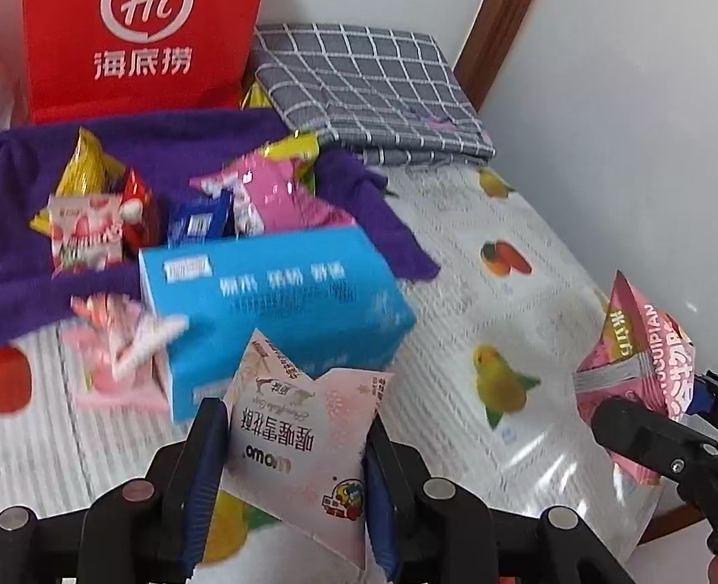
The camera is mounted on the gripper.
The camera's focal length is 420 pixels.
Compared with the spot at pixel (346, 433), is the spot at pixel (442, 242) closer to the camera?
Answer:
No
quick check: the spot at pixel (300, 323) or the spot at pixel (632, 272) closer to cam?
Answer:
spot at pixel (300, 323)
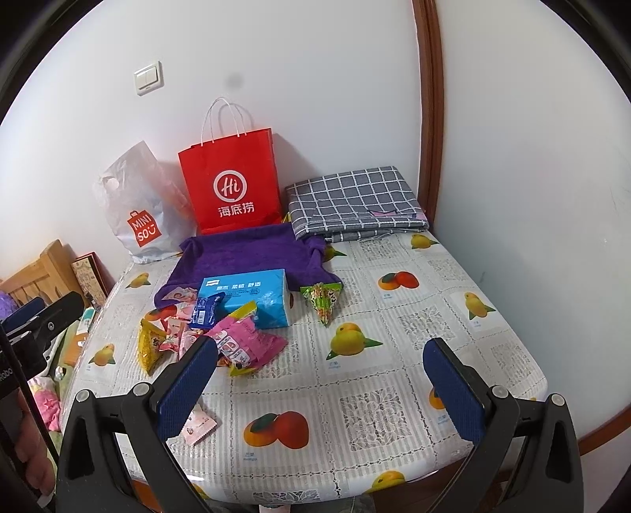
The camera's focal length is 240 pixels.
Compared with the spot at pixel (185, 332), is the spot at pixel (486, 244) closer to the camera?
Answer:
No
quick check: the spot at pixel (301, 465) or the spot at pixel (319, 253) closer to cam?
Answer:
spot at pixel (301, 465)
